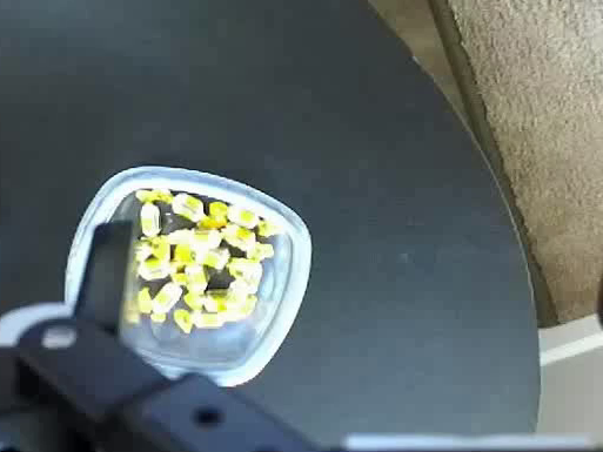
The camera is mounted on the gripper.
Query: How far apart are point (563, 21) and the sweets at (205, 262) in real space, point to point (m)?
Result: 0.888 m
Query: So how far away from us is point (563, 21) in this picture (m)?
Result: 1.345 m
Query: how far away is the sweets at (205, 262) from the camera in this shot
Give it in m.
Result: 0.675 m
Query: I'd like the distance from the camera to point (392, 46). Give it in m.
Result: 0.636 m
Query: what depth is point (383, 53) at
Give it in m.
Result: 0.639 m
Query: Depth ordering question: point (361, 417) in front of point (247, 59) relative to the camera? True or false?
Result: false
